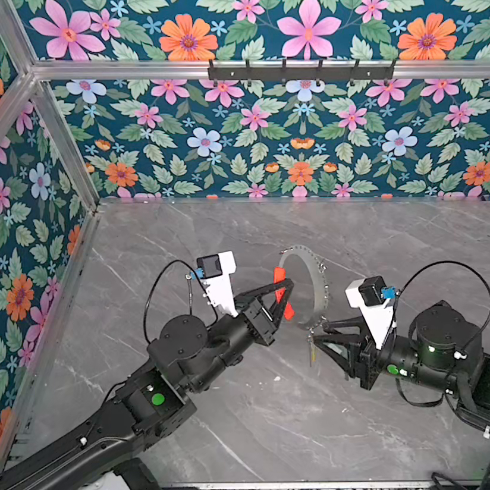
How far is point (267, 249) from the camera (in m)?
1.124
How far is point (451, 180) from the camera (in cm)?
122.5
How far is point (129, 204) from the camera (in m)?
1.247
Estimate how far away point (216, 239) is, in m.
1.157
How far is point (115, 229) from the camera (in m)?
1.186
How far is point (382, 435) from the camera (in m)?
0.841
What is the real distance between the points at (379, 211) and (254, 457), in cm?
70.8
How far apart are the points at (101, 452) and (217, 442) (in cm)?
38.6
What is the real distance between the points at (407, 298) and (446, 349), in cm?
54.6
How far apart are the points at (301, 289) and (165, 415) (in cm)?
55.5
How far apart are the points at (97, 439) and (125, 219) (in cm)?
78.1
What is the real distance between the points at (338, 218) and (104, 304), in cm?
63.8
